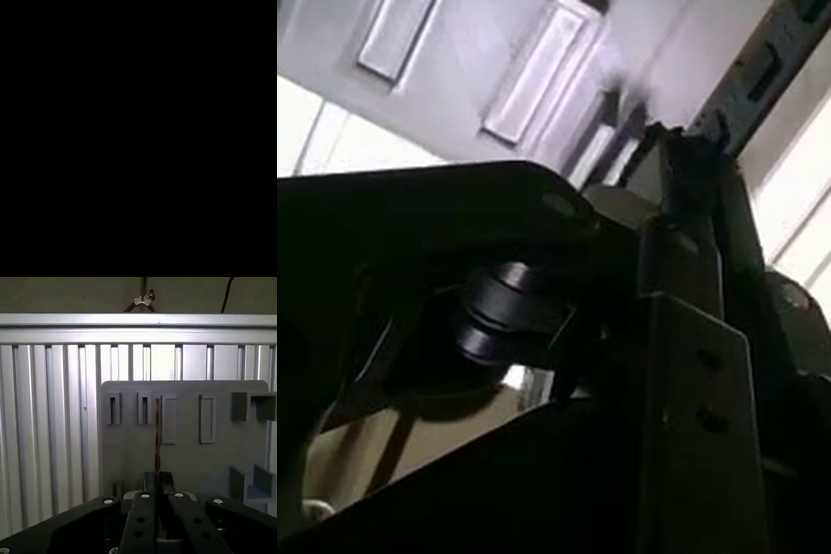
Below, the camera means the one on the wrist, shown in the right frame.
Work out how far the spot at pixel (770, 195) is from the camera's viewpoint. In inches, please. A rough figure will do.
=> 11 inches
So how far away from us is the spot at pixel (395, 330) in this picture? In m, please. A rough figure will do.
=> 0.10 meters
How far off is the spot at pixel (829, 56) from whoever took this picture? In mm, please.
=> 254 millimeters
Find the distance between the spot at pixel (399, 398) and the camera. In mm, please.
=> 101 millimeters
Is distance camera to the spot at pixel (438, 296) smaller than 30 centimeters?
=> yes
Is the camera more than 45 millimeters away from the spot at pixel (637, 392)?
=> yes
